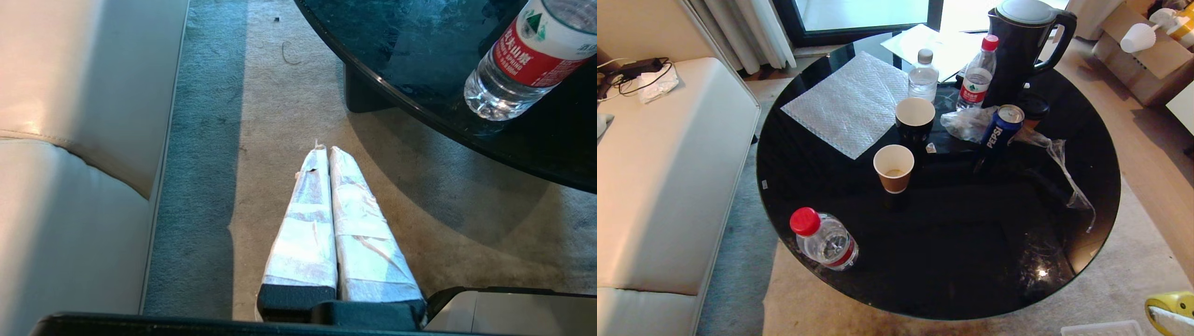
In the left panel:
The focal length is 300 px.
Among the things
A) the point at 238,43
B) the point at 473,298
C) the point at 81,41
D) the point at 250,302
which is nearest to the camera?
the point at 81,41

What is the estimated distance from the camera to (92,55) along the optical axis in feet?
1.309

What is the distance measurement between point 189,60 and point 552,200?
106.3 centimetres

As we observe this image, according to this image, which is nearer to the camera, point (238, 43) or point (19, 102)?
point (19, 102)

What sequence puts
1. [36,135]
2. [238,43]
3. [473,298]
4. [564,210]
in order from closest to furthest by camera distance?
1. [36,135]
2. [473,298]
3. [564,210]
4. [238,43]

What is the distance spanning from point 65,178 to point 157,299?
0.418 metres

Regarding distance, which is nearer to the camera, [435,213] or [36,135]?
[36,135]

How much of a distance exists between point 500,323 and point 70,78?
0.662 metres

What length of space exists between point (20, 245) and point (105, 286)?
14.6 cm

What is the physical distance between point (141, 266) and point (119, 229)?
100mm

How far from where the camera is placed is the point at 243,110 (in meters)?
0.849

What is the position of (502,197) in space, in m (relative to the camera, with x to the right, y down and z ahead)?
(0.507, 0.060, 0.745)

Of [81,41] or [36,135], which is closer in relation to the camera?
[36,135]

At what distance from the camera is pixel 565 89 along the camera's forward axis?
0.335m

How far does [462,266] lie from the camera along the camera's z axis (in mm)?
687

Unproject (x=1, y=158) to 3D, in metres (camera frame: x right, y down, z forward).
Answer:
(-0.325, -0.018, 0.328)

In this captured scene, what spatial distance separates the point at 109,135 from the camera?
1.395 ft

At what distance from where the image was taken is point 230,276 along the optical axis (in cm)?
68.6

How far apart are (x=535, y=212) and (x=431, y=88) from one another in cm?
61.2

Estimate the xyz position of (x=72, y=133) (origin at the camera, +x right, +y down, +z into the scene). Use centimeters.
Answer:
(-27.7, -4.9, 36.7)

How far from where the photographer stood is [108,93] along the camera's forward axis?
0.425m

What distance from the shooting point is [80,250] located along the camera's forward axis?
1.218ft

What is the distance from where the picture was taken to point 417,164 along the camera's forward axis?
30.75 inches
